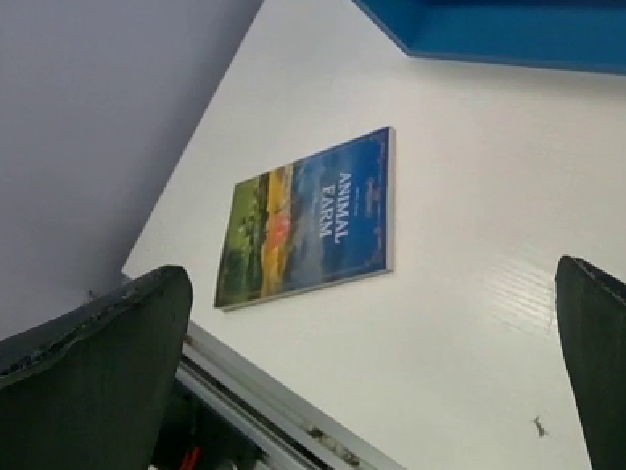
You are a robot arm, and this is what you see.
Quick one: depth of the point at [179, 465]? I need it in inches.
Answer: 23.5 inches
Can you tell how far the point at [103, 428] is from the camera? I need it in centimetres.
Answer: 11.2 centimetres
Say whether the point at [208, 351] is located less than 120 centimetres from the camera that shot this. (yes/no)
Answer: yes
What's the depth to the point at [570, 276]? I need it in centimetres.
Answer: 13.1 centimetres
